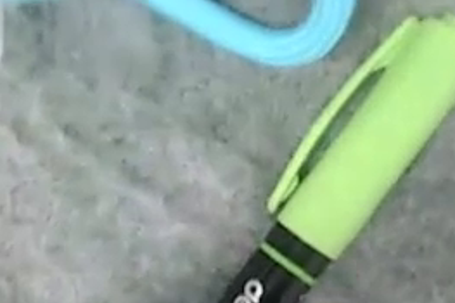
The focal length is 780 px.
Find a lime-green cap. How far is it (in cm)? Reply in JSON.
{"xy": [428, 63], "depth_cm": 12.0}
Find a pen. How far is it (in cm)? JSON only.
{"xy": [327, 193], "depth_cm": 12.2}
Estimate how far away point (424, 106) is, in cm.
12.0
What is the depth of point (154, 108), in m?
0.13
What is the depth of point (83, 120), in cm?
12.8
